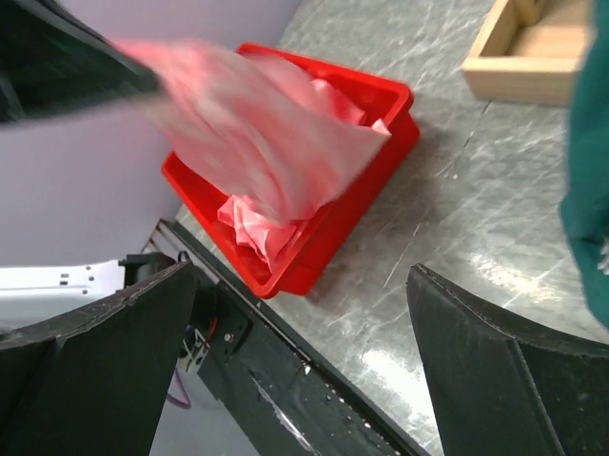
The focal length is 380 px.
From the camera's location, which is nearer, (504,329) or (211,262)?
(504,329)

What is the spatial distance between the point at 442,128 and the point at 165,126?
13.03 inches

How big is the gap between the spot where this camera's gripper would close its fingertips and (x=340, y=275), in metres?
0.321

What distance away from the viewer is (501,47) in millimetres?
416

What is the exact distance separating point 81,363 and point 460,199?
39.1 centimetres

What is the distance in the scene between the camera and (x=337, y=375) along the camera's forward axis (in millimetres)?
418

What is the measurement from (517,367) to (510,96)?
0.412 m

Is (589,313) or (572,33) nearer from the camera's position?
(589,313)

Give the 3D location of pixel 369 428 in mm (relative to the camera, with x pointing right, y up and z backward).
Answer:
(57, -204, -373)

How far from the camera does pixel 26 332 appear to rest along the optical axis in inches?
3.13

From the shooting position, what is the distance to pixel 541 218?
348 mm

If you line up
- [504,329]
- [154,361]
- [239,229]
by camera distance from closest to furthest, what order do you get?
[504,329], [154,361], [239,229]

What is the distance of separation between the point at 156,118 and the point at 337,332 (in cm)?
30.8

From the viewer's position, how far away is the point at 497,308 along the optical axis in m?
0.097

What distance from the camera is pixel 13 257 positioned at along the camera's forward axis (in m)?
0.653

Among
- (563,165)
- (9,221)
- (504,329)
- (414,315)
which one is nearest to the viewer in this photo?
(504,329)

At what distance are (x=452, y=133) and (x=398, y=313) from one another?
220 millimetres

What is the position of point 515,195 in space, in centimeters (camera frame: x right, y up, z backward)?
(20.2, 3.1, -37.0)

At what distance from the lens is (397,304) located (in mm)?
405

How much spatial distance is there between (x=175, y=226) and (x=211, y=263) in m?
0.181

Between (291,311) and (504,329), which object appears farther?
(291,311)

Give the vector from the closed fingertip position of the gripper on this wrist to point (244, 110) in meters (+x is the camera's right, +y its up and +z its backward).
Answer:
(-0.041, 0.096, -0.102)

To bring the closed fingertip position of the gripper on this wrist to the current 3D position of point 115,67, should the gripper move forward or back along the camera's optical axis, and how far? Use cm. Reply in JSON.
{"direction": "forward", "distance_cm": 6.7}

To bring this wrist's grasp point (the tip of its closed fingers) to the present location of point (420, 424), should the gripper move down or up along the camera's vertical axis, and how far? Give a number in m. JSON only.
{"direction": "down", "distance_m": 0.167}

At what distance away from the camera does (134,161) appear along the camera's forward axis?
72.2 cm

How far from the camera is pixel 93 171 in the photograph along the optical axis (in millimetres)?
683

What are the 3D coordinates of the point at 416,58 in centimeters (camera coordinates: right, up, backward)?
(14.5, 23.5, -52.0)
